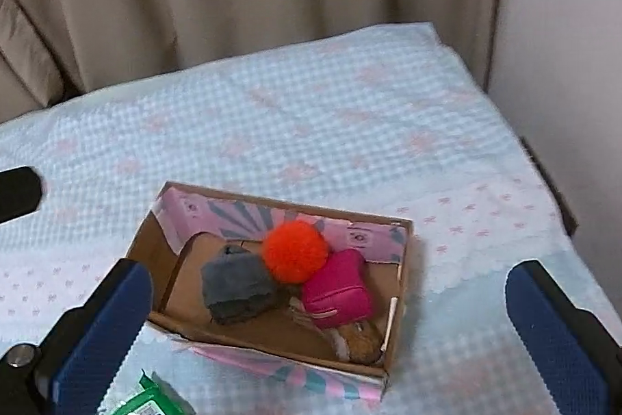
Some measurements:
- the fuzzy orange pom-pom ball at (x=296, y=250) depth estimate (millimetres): 448
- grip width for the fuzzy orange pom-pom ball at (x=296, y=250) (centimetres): 7
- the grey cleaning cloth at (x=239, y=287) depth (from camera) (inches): 17
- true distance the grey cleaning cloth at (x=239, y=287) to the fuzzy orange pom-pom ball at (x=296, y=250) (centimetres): 8
